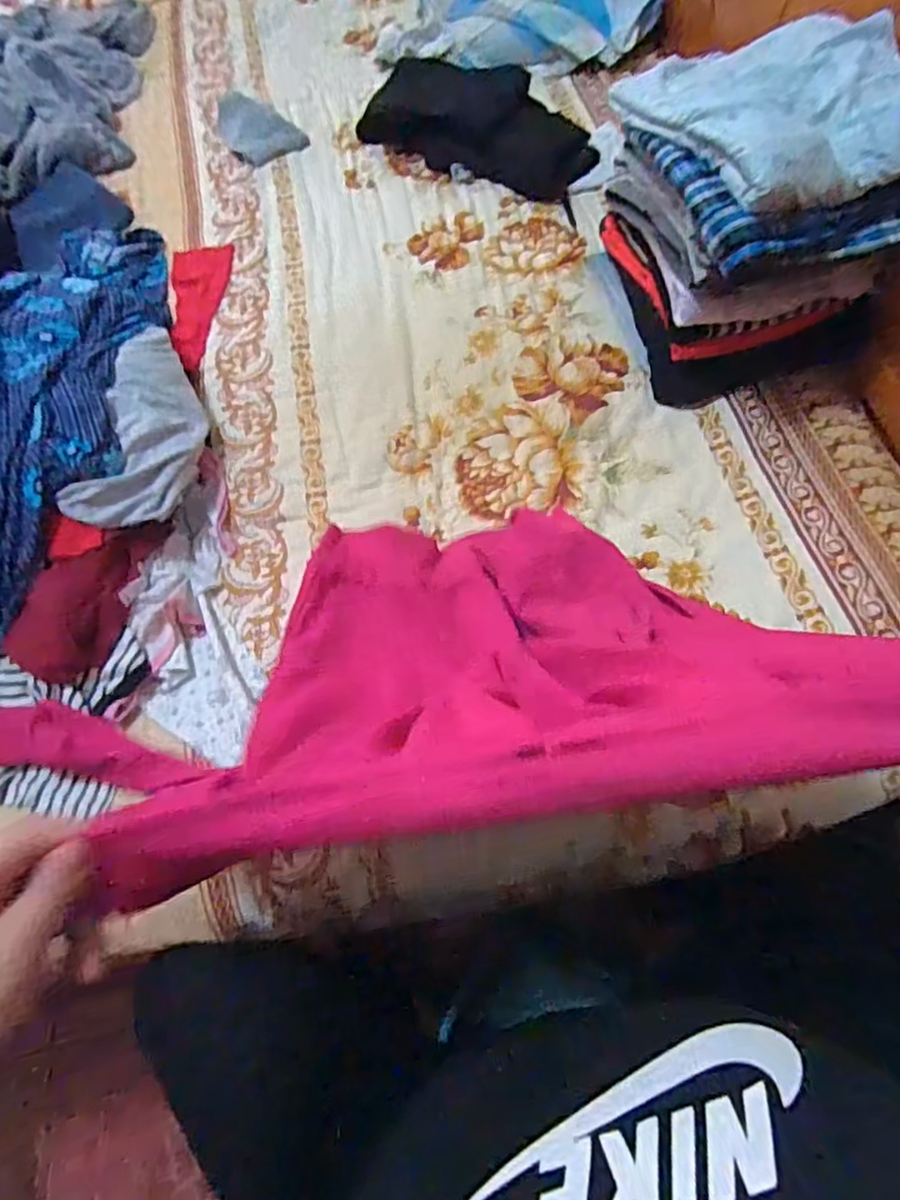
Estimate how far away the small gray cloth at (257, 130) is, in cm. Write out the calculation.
Edge pixels: (226, 93), (299, 152)
Real size ≈ 14.4 cm
Apparent size = √((299 − 226)² + (152 − 93)²) = 94 px
Focal length ≈ 640 px
Distance = focal length × real size ÷ apparent size = 640 × 14.4 ÷ 94 = 98.0 cm
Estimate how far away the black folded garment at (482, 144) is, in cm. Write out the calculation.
Edge pixels: (382, 86), (598, 163)
Real size ≈ 34.8 cm
Apparent size = √((598 − 382)² + (163 − 86)²) = 229 px
Distance = focal length × real size ÷ apparent size = 640 × 34.8 ÷ 229 = 97.3 cm
